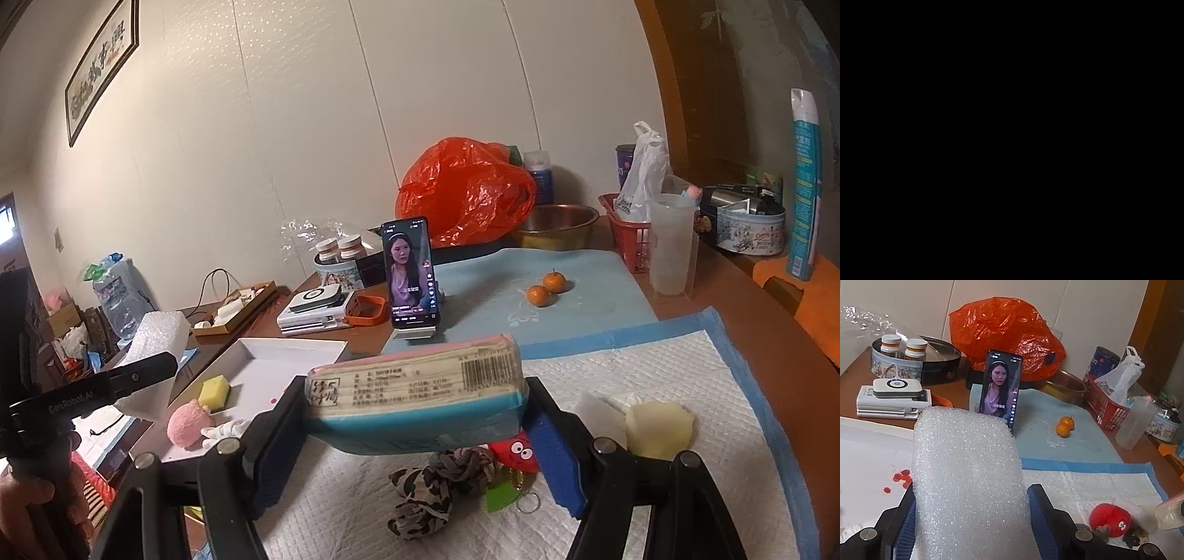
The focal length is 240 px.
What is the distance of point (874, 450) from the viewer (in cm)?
33.4

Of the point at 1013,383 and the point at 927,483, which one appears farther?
the point at 1013,383

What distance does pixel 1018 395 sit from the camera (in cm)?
64.9

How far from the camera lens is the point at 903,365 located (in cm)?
51.7

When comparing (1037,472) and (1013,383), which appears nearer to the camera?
(1037,472)

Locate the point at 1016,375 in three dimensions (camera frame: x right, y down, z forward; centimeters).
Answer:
(1.1, -8.8, 46.6)

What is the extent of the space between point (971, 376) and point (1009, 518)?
53.6 cm

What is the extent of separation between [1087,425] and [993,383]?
1.176ft

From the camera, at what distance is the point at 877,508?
0.255 meters

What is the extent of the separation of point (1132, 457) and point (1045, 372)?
1.111 feet

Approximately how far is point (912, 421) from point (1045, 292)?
2.164 feet

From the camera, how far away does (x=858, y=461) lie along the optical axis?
0.304 m

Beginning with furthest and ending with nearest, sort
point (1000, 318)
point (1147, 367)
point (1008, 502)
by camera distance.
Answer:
1. point (1147, 367)
2. point (1000, 318)
3. point (1008, 502)

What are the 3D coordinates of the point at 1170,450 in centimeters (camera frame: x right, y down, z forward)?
(59.3, 10.3, 73.9)

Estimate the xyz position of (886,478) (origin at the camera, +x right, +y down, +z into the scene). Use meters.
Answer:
(-0.178, 0.084, 0.300)

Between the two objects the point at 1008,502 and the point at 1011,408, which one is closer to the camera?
the point at 1008,502

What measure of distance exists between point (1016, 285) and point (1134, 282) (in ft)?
1.783

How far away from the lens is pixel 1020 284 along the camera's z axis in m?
0.739

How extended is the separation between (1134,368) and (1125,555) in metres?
0.730

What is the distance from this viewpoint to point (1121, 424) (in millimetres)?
630

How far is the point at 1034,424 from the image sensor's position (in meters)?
0.579

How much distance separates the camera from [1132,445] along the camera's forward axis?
61.9cm

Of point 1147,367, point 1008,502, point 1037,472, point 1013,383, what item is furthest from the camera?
point 1147,367
